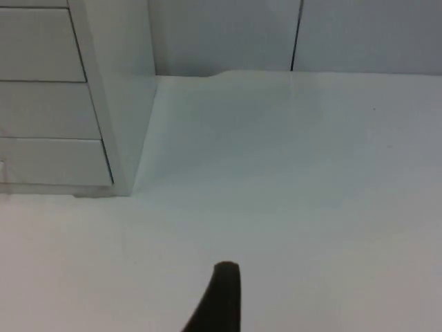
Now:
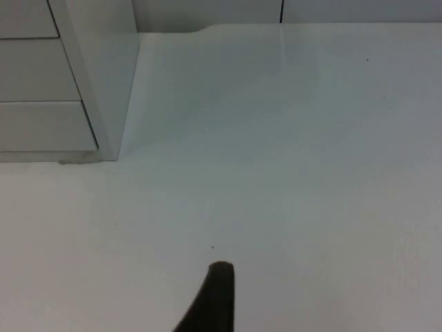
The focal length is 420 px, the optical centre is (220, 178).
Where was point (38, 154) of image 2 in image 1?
[55, 187]
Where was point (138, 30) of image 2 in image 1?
[156, 73]
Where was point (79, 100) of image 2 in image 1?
[99, 139]
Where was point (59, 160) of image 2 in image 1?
[75, 194]
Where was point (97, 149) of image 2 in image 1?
[112, 184]
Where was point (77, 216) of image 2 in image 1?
[89, 249]
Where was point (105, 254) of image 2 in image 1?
[114, 288]
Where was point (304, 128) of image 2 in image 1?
[312, 172]
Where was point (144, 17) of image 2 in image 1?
[163, 61]
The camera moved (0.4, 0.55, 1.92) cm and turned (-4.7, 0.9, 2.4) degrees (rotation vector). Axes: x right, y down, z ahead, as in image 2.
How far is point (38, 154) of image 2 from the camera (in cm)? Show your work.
Match in image 1: (55, 187)
Lens distortion: small
With the camera's turn undone = (55, 187) rotated by (4.7, -0.9, -2.4) degrees = (47, 160)
Disparity in x = 47 - 38 = 9 px, too small to triangulate
Depth: about 52.0 cm
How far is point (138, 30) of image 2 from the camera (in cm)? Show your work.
Match in image 1: (156, 73)
Lens distortion: small
With the camera's turn undone = (156, 73) rotated by (4.7, -0.9, -2.4) degrees = (142, 38)
Disparity in y = 38 - 30 = 8 px, too small to triangulate
Depth: about 73.6 cm
